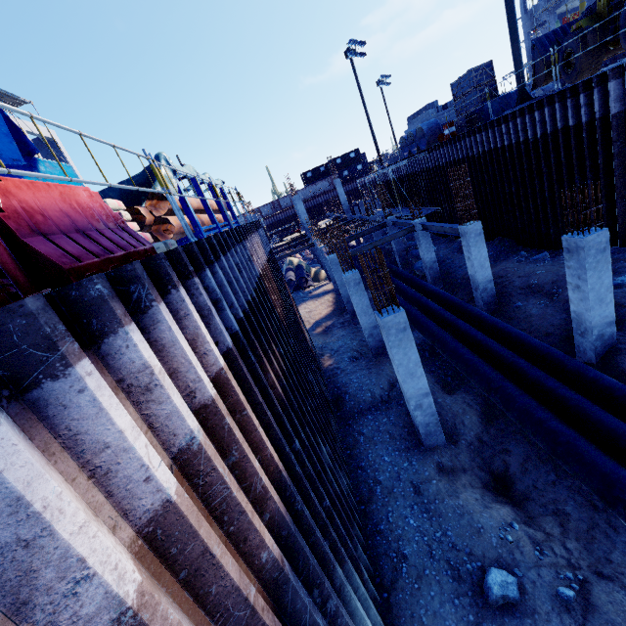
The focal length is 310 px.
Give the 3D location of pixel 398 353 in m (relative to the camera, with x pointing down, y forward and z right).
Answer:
(1.01, 7.79, 2.13)

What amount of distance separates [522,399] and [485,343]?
8.80ft

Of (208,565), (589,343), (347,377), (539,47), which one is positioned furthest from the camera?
(539,47)

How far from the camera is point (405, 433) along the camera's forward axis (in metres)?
9.59

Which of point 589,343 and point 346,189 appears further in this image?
point 346,189

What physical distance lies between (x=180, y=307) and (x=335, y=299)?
21.6m

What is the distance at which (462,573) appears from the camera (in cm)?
606

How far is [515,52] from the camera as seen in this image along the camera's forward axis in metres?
13.0

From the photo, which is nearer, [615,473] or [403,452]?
[615,473]

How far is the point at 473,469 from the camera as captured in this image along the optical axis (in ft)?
27.9

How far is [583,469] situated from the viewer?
18.5 ft

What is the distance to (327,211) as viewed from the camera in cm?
5497

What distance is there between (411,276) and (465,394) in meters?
8.64

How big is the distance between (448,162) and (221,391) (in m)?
21.6

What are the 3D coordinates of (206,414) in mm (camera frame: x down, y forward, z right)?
(852, 2635, -893)

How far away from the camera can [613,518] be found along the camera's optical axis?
20.5 feet

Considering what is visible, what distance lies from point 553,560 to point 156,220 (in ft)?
32.8

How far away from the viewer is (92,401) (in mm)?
1497

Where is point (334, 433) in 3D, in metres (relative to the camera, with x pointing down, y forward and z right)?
(3.69, 9.55, 0.64)

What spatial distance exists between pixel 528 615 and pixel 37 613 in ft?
24.1

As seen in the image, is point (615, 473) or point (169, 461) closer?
point (169, 461)

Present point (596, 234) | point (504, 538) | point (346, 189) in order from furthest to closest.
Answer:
point (346, 189), point (596, 234), point (504, 538)

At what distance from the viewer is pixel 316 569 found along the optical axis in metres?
3.46
